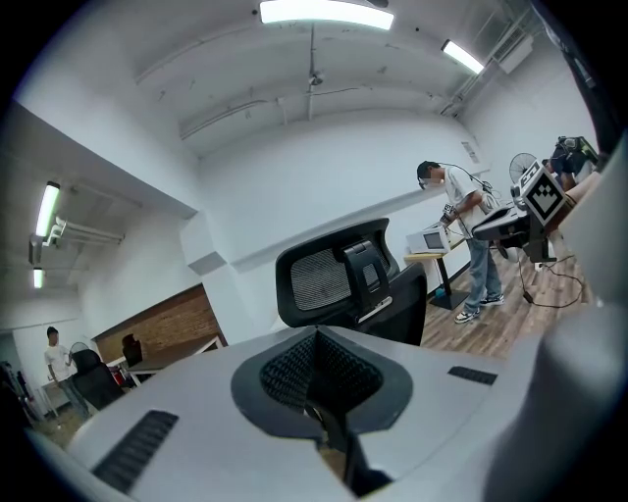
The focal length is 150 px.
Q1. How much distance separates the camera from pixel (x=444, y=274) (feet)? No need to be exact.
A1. about 5ft

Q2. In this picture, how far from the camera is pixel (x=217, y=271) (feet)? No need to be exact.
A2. about 5ft

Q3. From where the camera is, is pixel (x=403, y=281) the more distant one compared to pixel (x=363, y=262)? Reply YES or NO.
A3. YES

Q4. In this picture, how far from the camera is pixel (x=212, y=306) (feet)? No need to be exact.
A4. about 5ft

